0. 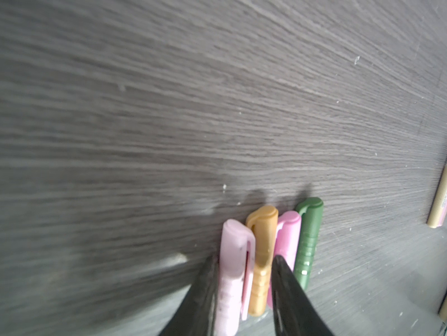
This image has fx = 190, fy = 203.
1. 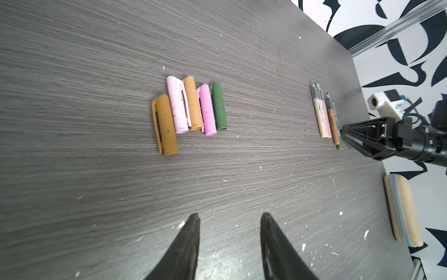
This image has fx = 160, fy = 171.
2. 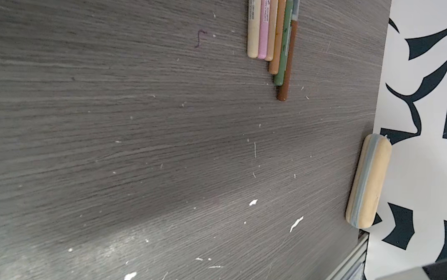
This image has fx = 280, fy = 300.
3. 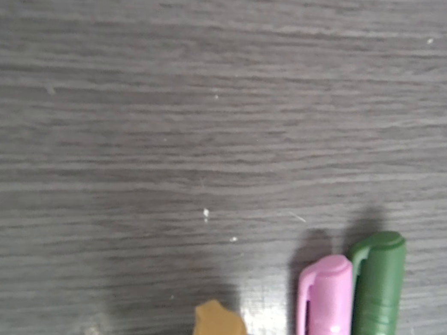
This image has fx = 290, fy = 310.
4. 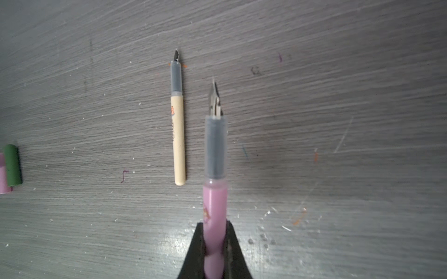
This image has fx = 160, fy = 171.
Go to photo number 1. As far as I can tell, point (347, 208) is 13.1 inches from the camera.
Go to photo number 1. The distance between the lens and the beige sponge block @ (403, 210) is 17.2 inches.
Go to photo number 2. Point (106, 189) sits 8.2 inches from the camera.
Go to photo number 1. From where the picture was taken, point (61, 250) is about 4.2 inches away.
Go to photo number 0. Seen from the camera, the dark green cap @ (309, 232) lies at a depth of 4.4 inches.
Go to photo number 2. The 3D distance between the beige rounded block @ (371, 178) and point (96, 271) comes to 17.9 inches.
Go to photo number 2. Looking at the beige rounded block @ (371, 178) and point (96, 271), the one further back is the beige rounded block @ (371, 178).
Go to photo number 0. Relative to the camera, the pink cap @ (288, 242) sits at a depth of 4.1 inches.
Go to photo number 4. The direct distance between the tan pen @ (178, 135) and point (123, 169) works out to 3.3 inches.
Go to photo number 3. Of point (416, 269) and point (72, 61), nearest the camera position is point (72, 61).
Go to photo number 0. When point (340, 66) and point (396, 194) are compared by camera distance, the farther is point (396, 194).
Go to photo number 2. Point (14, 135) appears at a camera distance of 6.9 inches.
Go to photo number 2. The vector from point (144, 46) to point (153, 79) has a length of 0.8 inches.
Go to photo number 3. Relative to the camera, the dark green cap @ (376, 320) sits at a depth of 3.7 inches.
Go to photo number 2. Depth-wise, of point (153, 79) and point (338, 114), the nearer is point (153, 79).
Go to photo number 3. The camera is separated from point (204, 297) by 3.8 inches.
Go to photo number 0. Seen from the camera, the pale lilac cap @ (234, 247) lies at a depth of 3.5 inches.
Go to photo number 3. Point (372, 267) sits 3.7 inches from the camera.
